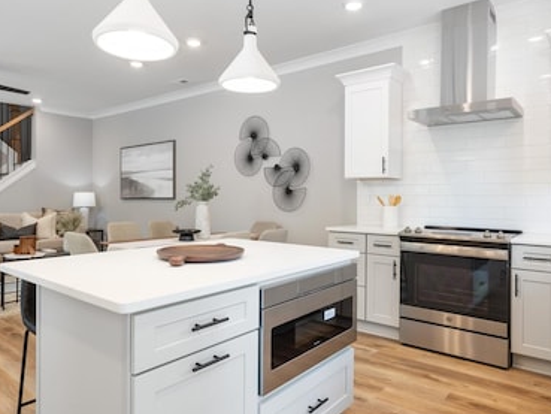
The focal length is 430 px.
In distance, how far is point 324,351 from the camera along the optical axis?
6.77 ft

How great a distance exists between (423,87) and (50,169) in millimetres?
6510

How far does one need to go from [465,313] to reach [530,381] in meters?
0.58

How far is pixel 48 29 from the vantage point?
3.96 m

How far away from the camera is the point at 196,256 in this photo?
1953 mm

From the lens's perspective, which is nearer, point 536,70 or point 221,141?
point 536,70

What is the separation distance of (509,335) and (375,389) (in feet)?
3.64

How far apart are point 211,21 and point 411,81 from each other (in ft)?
6.42

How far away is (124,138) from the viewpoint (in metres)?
7.40

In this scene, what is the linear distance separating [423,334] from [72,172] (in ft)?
22.4

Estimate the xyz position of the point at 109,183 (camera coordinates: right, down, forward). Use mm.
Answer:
(-3069, -443, 7772)

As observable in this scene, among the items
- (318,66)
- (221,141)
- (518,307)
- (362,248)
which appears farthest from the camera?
(221,141)

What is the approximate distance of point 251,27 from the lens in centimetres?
219

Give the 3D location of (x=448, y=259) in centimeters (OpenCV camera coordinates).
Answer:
(132, 40, 333)

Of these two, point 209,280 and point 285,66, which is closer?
point 209,280

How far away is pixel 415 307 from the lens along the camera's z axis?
3521 mm

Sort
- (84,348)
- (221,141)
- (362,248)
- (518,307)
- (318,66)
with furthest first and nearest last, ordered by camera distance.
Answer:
(221,141), (318,66), (362,248), (518,307), (84,348)

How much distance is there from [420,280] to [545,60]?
6.50 feet

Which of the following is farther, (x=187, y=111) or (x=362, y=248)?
(x=187, y=111)

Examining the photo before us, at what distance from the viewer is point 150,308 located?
1.27 metres

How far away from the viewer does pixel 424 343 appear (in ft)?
11.4

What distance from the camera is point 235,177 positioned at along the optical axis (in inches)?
224

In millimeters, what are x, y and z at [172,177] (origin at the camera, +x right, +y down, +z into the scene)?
(-1602, -464, 6549)
